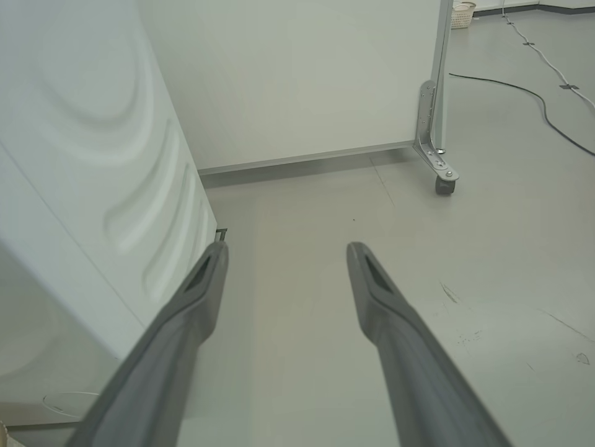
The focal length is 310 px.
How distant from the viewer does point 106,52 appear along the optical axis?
1.236ft

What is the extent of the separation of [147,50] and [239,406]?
608mm

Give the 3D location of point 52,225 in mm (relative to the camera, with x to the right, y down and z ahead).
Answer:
(-207, 1, 242)

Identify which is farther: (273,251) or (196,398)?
(273,251)

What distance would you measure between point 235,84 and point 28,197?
0.632 m

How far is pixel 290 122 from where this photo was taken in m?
0.834

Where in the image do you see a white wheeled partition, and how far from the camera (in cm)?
(437, 136), 90.2 cm

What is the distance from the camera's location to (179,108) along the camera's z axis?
0.785 metres

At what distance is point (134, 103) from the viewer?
17.11 inches

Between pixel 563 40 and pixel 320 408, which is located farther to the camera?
pixel 563 40

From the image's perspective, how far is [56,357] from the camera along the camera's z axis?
0.956 feet

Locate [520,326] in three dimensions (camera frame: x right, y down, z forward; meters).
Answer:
(0.373, 0.172, 0.510)

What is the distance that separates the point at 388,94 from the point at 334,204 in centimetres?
30.7

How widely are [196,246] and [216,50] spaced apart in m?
0.461

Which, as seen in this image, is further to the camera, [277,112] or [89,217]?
[277,112]

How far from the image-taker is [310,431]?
41.4 cm

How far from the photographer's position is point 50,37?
0.906 ft

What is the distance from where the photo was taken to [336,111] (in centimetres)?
82.7
